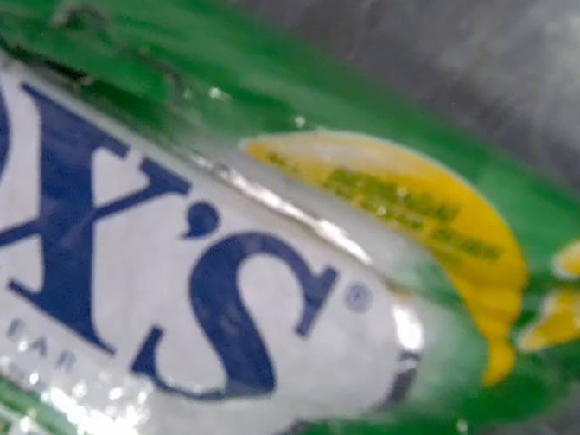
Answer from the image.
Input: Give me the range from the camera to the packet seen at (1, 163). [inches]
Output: It's 2.1 in away.
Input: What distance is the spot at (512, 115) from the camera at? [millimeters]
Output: 75 mm.
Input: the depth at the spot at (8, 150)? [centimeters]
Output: Estimated at 5.2 cm.
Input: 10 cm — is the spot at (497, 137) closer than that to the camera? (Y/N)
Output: Y
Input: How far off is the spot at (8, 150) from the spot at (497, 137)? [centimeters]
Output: My estimate is 5.6 cm.
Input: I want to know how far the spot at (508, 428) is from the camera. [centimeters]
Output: It's 9.9 cm away.
